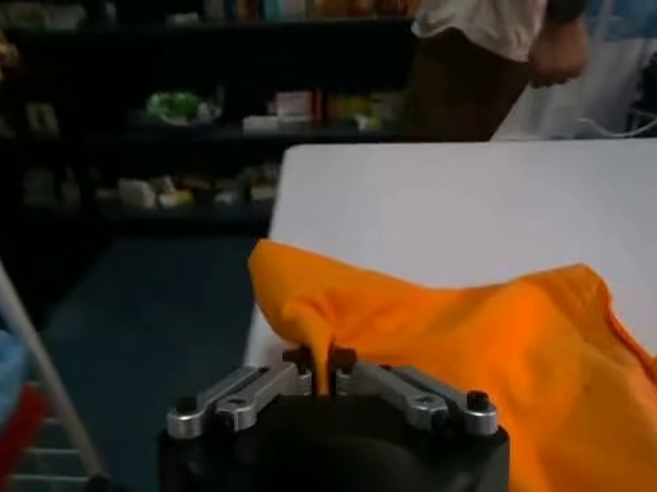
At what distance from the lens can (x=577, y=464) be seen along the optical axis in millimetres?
248

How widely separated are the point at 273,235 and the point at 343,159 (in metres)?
0.200

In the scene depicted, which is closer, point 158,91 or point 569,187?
point 569,187

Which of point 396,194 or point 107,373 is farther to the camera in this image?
point 107,373

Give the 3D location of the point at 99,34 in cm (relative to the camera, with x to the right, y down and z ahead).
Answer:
(-78.6, -72.8, 145.1)

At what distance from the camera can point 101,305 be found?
1.511 meters

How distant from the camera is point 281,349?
31.3cm

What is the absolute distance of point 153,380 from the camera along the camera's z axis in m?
1.243

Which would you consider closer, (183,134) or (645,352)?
(645,352)

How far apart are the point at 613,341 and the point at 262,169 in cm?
168.1

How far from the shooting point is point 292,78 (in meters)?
1.784

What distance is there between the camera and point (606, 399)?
26.3 centimetres

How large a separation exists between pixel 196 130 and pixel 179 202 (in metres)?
0.353

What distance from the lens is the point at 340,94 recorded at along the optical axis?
180.8cm

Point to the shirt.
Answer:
(494, 348)

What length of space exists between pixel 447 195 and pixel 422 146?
0.149m

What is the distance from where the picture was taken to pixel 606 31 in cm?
149.7

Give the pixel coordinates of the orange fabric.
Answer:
(319,358)

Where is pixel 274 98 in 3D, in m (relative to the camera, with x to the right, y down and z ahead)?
(-0.218, -0.592, 1.755)
